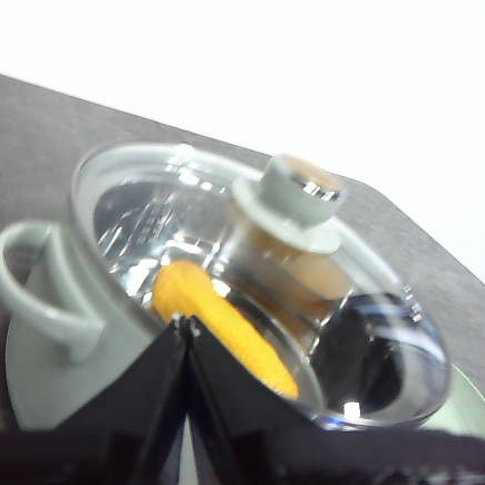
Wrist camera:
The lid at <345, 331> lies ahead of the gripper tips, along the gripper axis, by 20.0cm.
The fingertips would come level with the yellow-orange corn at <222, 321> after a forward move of 16.8cm.
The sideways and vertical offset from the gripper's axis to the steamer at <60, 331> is 5.3cm to the left and 4.3cm down.
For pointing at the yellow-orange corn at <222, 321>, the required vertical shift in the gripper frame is down.
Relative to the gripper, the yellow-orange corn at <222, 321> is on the right.
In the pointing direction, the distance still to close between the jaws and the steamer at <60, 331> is 7.0cm.
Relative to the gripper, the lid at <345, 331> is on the right.
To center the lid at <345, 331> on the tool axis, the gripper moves 11.4cm to the right and 12.4cm down.
